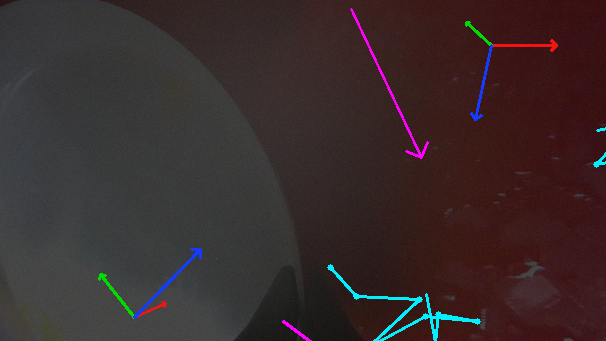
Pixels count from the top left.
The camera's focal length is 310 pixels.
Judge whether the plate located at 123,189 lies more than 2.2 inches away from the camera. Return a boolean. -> True
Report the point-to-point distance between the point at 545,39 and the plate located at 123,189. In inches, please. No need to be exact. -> 6 inches
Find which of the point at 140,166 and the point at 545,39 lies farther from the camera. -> The point at 140,166
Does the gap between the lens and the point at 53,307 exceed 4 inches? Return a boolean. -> True
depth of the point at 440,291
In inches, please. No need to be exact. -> 4 inches
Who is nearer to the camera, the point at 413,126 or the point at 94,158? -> The point at 413,126
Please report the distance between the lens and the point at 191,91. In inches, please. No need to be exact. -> 4 inches
